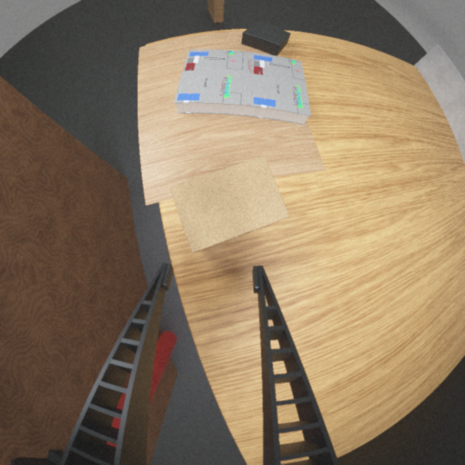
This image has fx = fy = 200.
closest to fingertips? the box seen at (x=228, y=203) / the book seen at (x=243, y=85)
box

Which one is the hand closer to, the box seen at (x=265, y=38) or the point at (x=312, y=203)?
point at (x=312, y=203)

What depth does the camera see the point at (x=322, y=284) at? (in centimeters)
27.2

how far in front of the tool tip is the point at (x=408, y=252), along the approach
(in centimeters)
12.5

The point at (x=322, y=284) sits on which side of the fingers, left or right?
right

